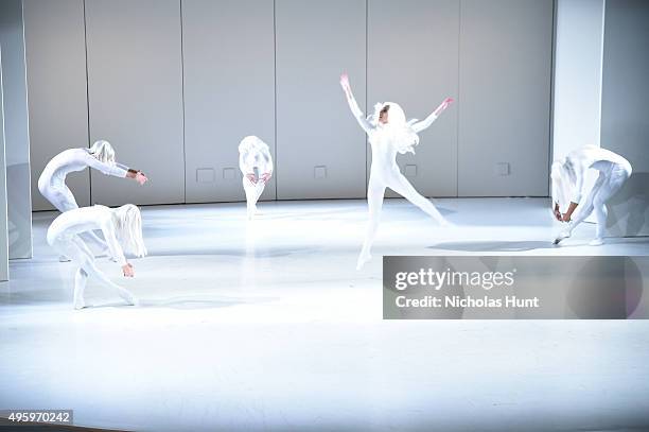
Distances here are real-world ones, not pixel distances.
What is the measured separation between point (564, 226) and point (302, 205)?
6.67 m

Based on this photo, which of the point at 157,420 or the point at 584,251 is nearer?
the point at 157,420

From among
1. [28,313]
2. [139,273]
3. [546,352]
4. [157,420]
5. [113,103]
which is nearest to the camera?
[157,420]

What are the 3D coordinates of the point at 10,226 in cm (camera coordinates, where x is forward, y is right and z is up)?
(1873, -308, -10)

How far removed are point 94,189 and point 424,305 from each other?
16399 millimetres

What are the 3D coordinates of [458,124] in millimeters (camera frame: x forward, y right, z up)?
(30609, 2144, 1457)

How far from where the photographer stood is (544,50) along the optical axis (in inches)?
1198

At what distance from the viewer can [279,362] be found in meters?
11.0

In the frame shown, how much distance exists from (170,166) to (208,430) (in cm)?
2036

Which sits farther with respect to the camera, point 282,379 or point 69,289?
point 69,289

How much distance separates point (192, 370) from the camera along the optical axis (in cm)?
1065

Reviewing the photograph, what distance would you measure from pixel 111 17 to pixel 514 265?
15.4 metres

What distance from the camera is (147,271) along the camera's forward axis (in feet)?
56.9

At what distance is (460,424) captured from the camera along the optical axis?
8797 millimetres

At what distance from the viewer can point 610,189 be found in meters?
19.5

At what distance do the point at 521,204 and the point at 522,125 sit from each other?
2.58 meters

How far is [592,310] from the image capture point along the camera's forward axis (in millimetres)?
12961

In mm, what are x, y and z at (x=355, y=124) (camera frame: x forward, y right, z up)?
(30141, 492, 1435)

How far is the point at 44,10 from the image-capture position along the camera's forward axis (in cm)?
2680

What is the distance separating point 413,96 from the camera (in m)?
30.3

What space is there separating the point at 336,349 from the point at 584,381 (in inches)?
73.9

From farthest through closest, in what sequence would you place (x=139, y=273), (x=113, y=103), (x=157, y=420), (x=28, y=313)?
(x=113, y=103), (x=139, y=273), (x=28, y=313), (x=157, y=420)
